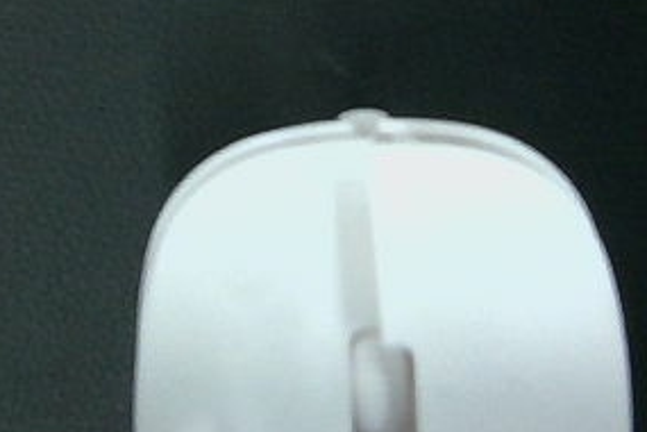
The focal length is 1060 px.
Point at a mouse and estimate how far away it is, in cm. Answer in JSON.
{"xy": [382, 394], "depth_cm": 12.1}
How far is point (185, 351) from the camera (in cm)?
12.1
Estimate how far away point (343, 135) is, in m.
0.124
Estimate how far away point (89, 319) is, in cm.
17.2
